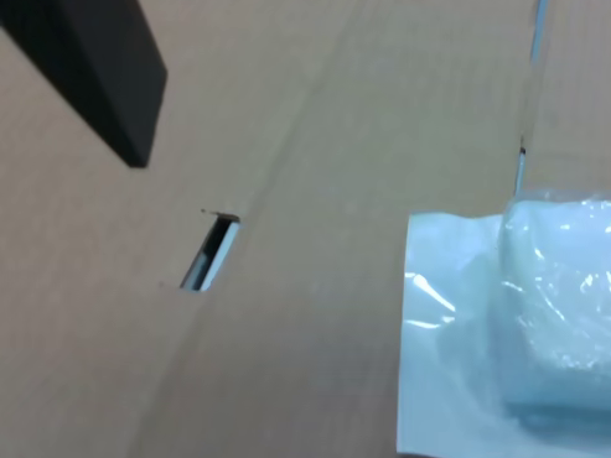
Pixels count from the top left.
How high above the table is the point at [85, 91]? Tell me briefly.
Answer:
Its height is 0.103 m.
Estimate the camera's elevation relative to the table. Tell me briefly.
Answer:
It's 0.163 m up.
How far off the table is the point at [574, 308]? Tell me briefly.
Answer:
It's 0.027 m up.
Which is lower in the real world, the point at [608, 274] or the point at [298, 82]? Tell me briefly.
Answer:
It's the point at [298, 82].
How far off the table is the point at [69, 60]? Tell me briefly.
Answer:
It's 0.109 m up.
